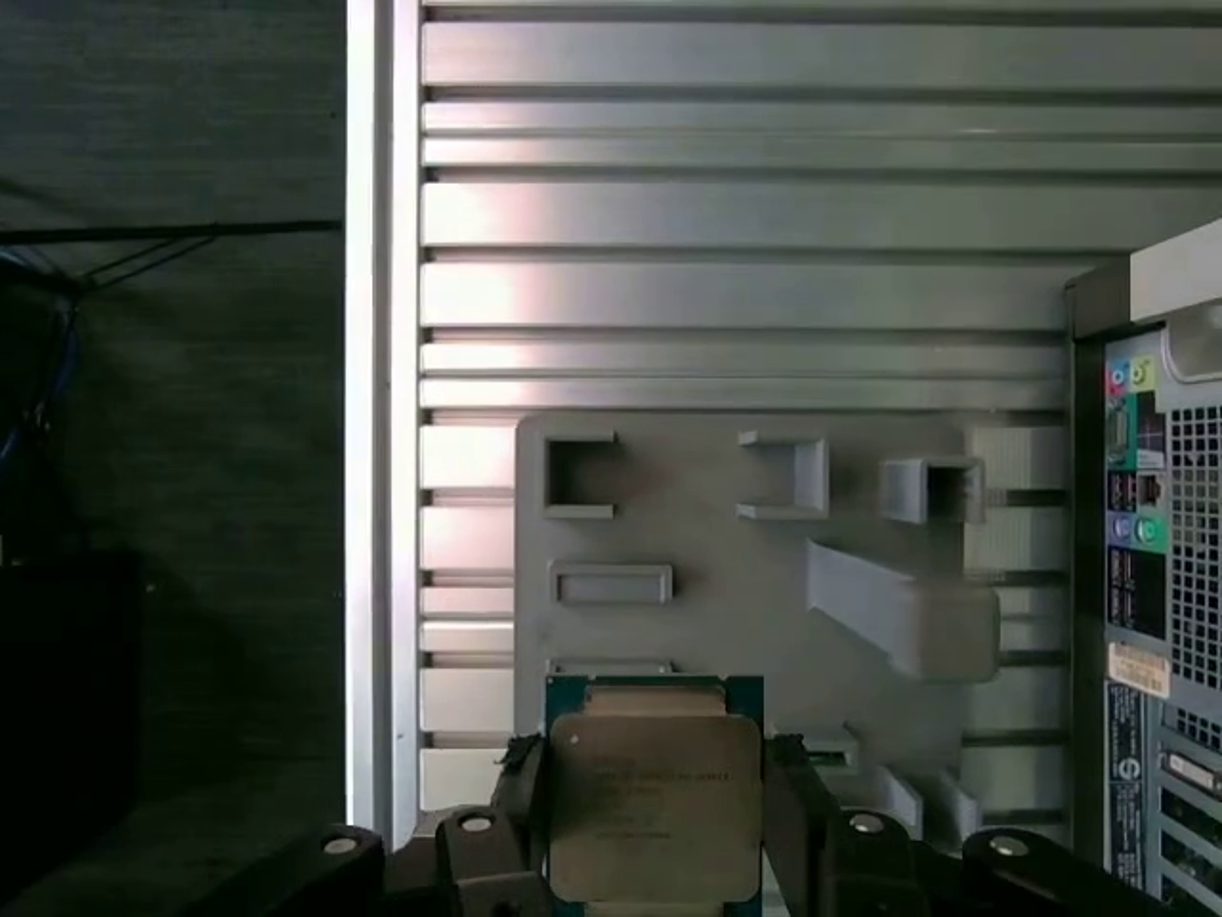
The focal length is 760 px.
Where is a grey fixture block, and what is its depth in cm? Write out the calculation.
Position in the image: (936, 629)
Edge pixels: (889, 658), (910, 576)
Size in the image = sqrt((910 - 889)^2 + (658 - 576)^2) = 85 px
True size ≈ 2.7 cm
Distance = focal length * true size / size in the image = 760 * 2.7 / 85 = 24.1 cm
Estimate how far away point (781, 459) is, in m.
0.367
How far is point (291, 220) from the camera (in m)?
1.224
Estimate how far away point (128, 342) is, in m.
1.212
